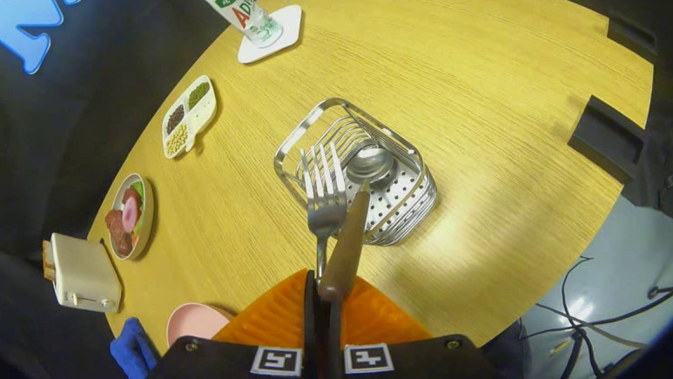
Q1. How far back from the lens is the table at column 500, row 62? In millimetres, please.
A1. 231 mm

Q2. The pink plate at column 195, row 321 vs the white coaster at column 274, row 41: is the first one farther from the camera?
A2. Nope

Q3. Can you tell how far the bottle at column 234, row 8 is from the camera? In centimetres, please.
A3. 33.2 cm

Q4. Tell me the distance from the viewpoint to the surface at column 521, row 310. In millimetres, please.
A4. 164 mm

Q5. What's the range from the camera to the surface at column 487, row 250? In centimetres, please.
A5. 19.6 cm

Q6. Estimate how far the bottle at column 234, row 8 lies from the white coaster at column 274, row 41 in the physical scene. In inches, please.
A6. 3.9 in

